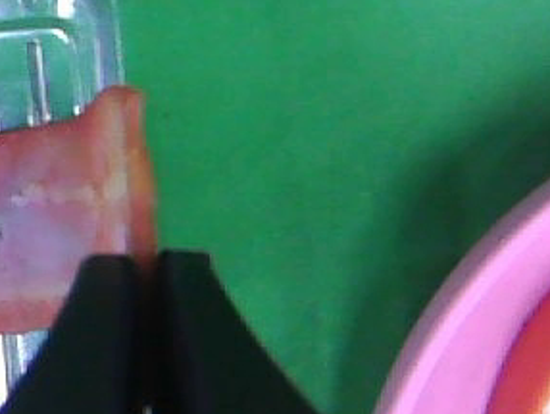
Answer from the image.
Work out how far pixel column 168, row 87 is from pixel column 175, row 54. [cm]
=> 0.7 centimeters
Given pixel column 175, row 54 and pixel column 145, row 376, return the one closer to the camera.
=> pixel column 145, row 376
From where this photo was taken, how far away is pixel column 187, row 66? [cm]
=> 20.3 centimeters
